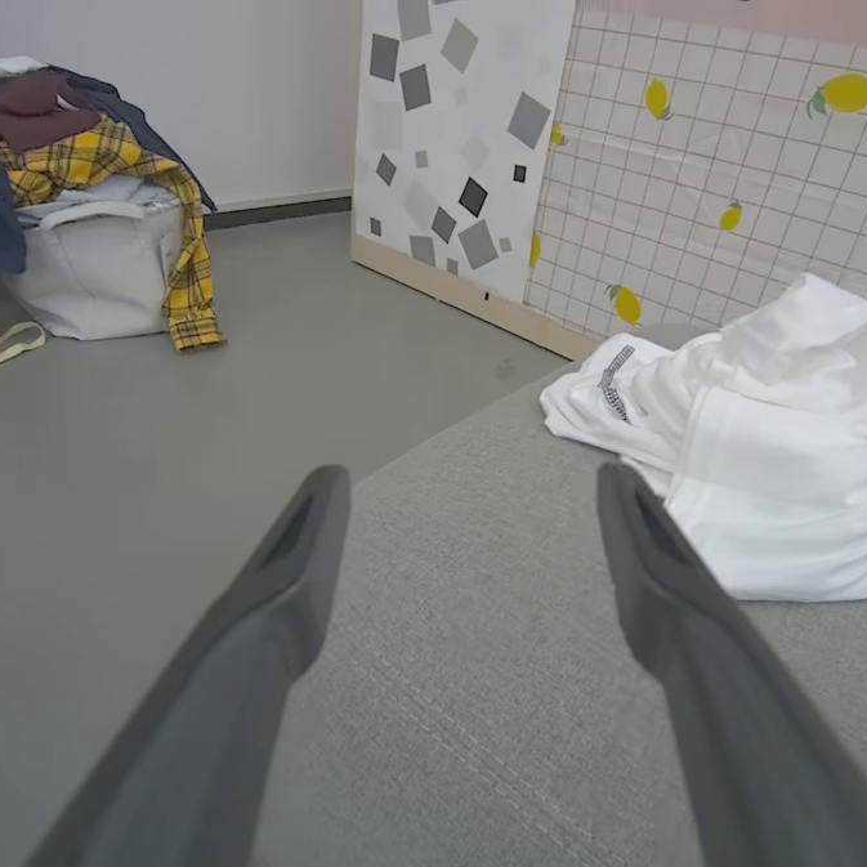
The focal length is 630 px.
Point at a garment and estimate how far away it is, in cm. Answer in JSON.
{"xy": [39, 111], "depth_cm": 99.5}
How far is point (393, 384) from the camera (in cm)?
120.8
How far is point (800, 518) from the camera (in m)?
0.31
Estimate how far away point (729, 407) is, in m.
0.33
